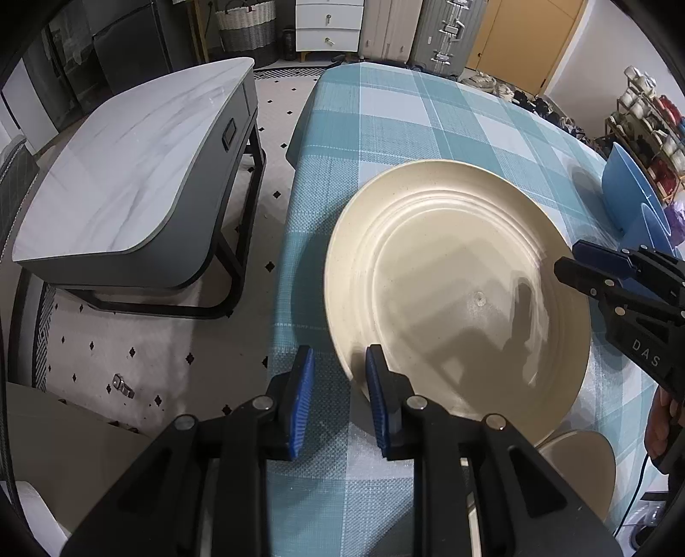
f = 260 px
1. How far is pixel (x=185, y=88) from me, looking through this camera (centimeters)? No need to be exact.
38 cm
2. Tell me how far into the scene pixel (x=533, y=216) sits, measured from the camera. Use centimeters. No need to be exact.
16 cm
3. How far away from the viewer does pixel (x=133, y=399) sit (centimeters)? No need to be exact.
46 cm
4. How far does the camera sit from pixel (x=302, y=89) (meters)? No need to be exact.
0.95 m
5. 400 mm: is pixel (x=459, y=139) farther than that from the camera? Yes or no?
no
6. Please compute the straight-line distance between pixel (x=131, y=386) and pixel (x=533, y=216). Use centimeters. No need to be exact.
81 cm
